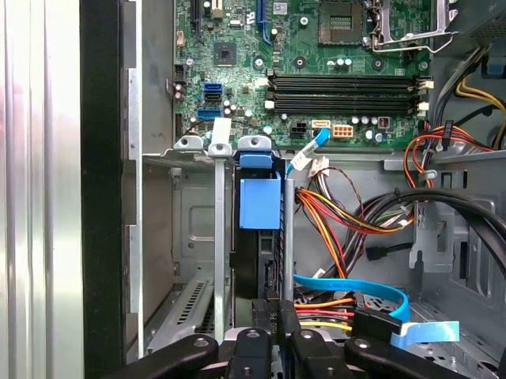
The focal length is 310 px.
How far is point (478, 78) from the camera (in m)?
0.312
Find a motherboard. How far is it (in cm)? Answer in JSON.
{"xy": [288, 67], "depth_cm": 30.3}
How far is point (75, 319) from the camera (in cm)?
33.3
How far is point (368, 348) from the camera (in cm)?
10.1
